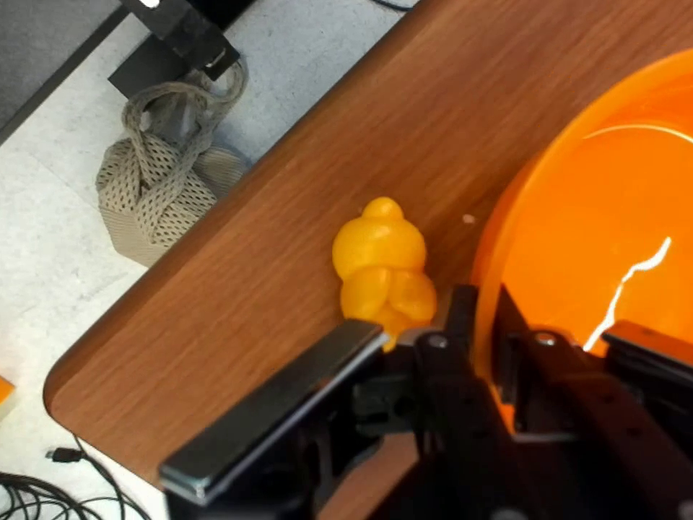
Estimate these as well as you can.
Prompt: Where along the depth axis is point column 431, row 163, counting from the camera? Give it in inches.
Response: 8.3 inches

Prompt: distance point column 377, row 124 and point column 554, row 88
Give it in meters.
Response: 0.074 meters

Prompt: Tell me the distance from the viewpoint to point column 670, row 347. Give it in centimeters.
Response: 11.6 centimeters

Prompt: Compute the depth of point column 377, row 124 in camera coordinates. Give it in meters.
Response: 0.203 meters

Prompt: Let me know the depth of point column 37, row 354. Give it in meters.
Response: 0.970 meters

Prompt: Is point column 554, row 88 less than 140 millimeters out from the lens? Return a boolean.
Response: false

